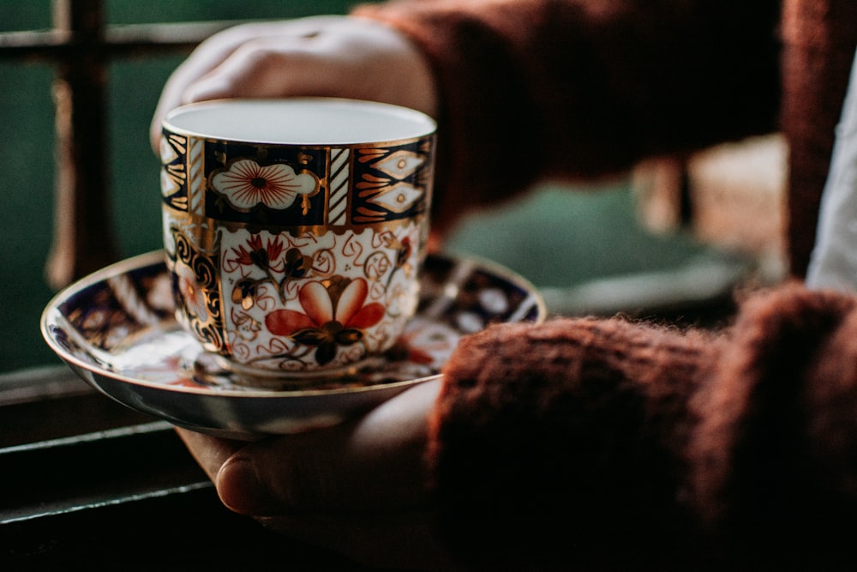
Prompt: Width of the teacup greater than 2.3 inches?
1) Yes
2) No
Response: 1)

